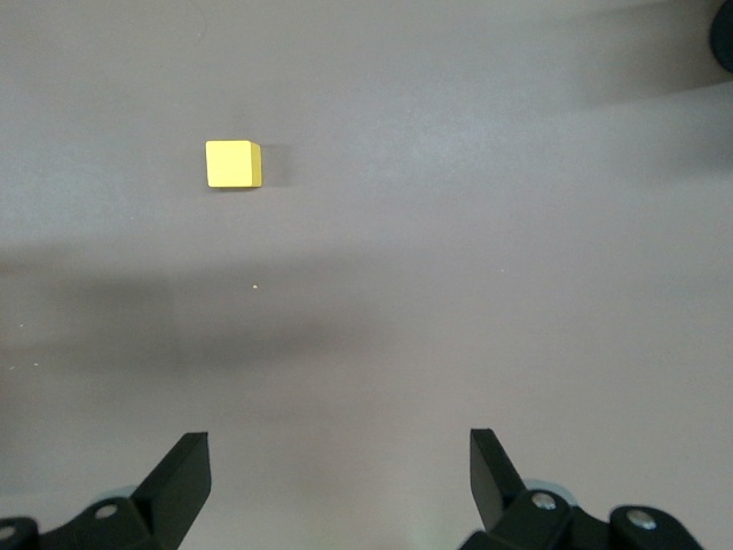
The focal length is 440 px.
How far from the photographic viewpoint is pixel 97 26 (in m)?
0.509

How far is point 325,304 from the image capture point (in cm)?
57.1

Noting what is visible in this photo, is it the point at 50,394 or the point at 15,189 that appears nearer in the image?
the point at 15,189

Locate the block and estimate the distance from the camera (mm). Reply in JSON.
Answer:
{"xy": [233, 164], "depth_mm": 486}

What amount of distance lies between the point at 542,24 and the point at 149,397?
679 mm

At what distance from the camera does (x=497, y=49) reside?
0.511m

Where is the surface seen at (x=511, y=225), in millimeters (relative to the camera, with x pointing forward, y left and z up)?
(549, -176, 64)

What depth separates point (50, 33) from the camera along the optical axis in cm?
51.1

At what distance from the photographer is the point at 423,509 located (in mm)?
628

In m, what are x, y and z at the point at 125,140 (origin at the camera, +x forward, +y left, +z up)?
(0.534, 0.296, 0.166)

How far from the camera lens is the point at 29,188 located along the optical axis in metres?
0.545

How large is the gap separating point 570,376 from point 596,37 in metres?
0.417

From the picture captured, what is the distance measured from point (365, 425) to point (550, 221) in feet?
1.178

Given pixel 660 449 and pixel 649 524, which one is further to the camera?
pixel 660 449

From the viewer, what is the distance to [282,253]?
22.01 inches

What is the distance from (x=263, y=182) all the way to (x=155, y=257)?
170 mm

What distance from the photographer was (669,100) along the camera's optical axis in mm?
518

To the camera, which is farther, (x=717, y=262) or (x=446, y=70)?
(x=717, y=262)
